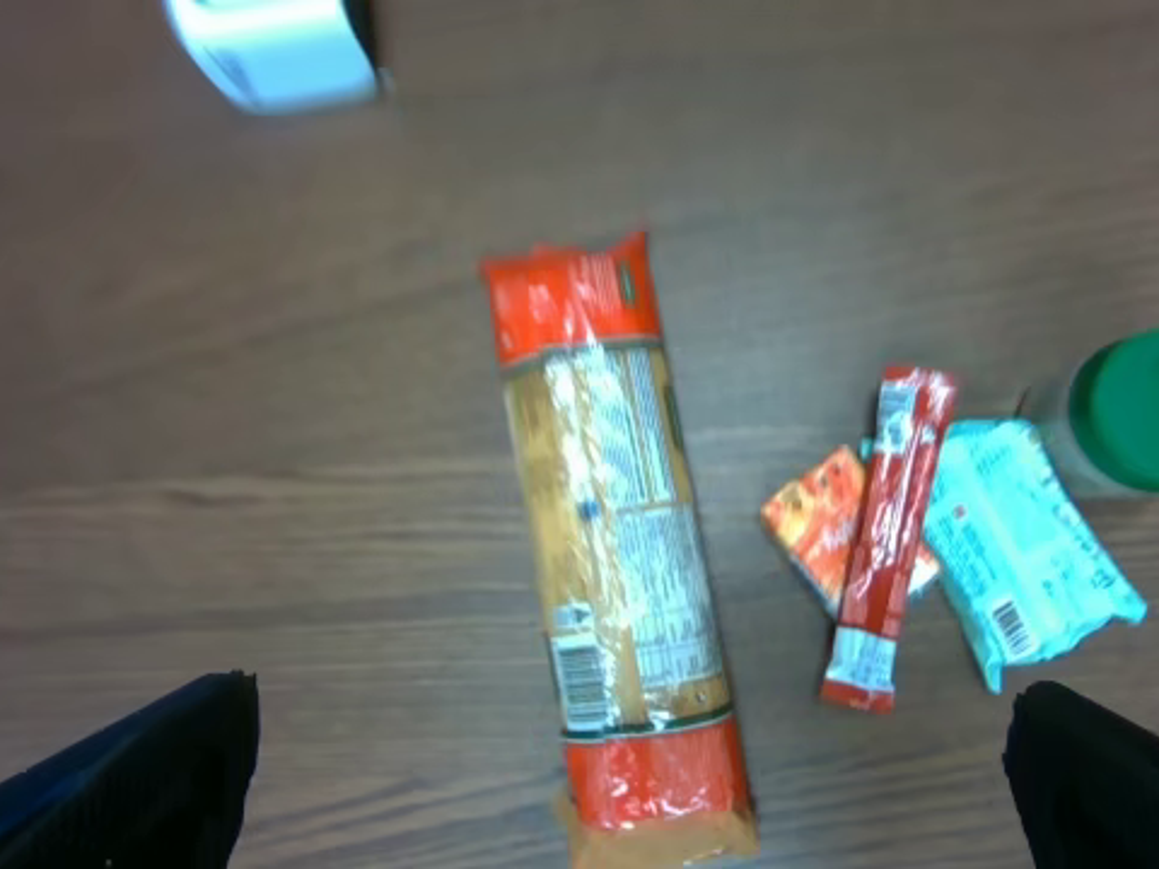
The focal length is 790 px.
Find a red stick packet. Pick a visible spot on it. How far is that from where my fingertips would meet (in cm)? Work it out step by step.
Where the fingertips would meet: pixel (636, 719), depth ≈ 9.5 cm
Red stick packet: pixel (916, 406), depth ≈ 36.4 cm
Forward = object depth − fingertip depth = 36.4 − 9.5 = 26.9 cm
Right of the fingertips ≈ 13.0 cm
Down from the fingertips ≈ -4.6 cm
Total distance = √(forward² + right² + down²) = √(26.9² + 13.0² + (-4.6)²) = 30.2 cm
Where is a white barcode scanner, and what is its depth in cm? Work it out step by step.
Position in the image: (283, 49)
Opposite edges: (191, 56), (370, 56)
Apparent size = 370 − 191 = 179 px
Physical size ≈ 9.2 cm
Distance = focal length × physical size / apparent size = 790 × 9.2 / 179 = 40.6 cm
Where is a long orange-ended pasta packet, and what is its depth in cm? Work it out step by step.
Position in the image: (657, 805)
Opposite edges: (538, 571), (700, 541)
Apparent size = √((700 − 538)² + (571 − 541)²) = 165 px
Physical size ≈ 7.9 cm
Distance = focal length × physical size / apparent size = 790 × 7.9 / 165 = 37.8 cm
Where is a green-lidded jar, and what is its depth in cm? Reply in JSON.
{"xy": [1152, 421], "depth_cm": 30.9}
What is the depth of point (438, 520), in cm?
41.5
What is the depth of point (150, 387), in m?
0.441
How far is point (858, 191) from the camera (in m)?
0.419
